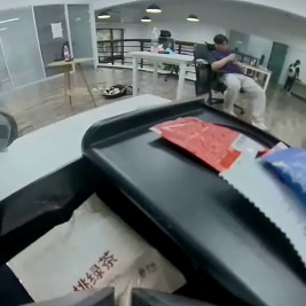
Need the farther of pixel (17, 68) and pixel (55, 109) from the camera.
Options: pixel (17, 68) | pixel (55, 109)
pixel (17, 68)
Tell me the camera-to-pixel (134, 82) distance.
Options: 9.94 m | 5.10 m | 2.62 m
2.62 m
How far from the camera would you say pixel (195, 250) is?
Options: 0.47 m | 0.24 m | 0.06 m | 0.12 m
0.06 m
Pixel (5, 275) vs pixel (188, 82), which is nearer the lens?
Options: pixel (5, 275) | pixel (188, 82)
pixel (5, 275)
